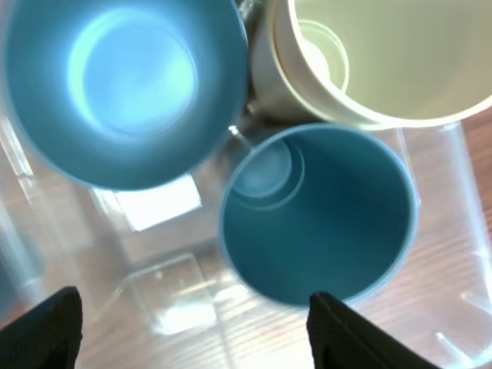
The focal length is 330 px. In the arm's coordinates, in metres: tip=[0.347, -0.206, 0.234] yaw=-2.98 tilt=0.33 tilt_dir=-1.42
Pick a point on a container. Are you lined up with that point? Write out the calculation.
Container: at (120, 244)
Spot straight below the gripper: (196, 189)
Error right in the picture ≈ -0.079 m
Error up in the picture ≈ -0.059 m
Picture right, in the arm's axes = (cos(yaw), sin(yaw)) = (cos(-2.98), sin(-2.98)) = (-0.987, -0.161)
Picture up, in the arm's axes = (-sin(yaw), cos(yaw)) = (0.161, -0.987)
Move = error right × picture right + error up × picture up = -0.079 × (-0.987, -0.161) + (-0.059) × (0.161, -0.987) = (0.068, 0.071) m
New position = tip + move = (0.347, -0.206) + (0.068, 0.071) = (0.415, -0.135) m
Distance to move = √(0.068² + 0.071²) = 0.098 m
Lined up (within 0.02 m)? 0.098 ≥ 0.02, so no
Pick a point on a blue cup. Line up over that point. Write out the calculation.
Blue cup: at (125, 68)
Spot straight below the gripper: (196, 189)
Error right in the picture ≈ -0.063 m
Error up in the picture ≈ 0.110 m
Picture right, in the arm's axes = (cos(yaw), sin(yaw)) = (cos(-2.98), sin(-2.98)) = (-0.987, -0.161)
Picture up, in the arm's axes = (-sin(yaw), cos(yaw)) = (0.161, -0.987)
Move = error right × picture right + error up × picture up = -0.063 × (-0.987, -0.161) + 0.110 × (0.161, -0.987) = (0.080, -0.098) m
New position = tip + move = (0.347, -0.206) + (0.080, -0.098) = (0.427, -0.304) m
Distance to move = √(0.080² + (-0.098)²) = 0.127 m
Lined up before the move (within 0.02 m)? 0.127 ≥ 0.02, so no
